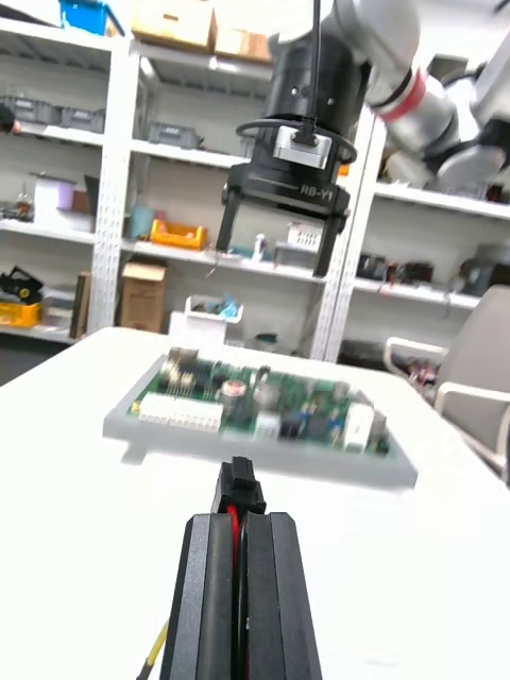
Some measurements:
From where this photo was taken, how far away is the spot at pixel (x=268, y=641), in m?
0.072 metres
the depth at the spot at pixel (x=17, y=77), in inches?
103.7 inches
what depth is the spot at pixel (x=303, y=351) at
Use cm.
283.6 centimetres
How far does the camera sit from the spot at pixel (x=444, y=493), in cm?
51.8 centimetres
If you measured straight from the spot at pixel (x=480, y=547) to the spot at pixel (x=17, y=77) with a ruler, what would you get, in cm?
338.6 centimetres
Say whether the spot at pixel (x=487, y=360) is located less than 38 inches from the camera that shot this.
no
